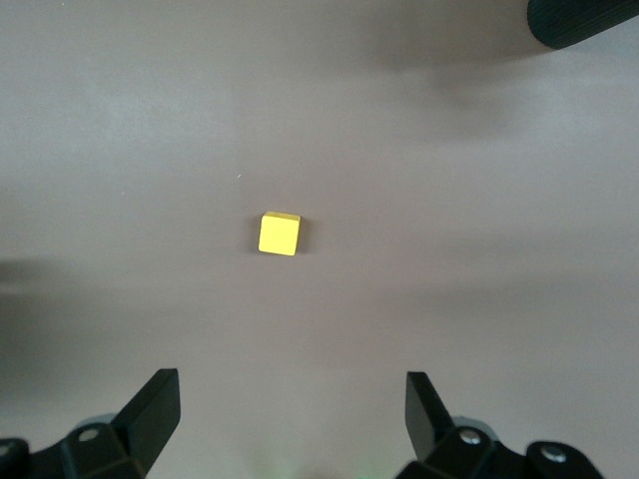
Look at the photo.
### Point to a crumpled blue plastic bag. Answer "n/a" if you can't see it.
n/a

### Give a pixel on the block, and its distance along the optical axis in cm. Answer "n/a" if you can't see it.
column 280, row 233, 52.6 cm

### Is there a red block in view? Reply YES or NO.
NO

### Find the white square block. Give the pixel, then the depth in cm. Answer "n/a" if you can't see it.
n/a

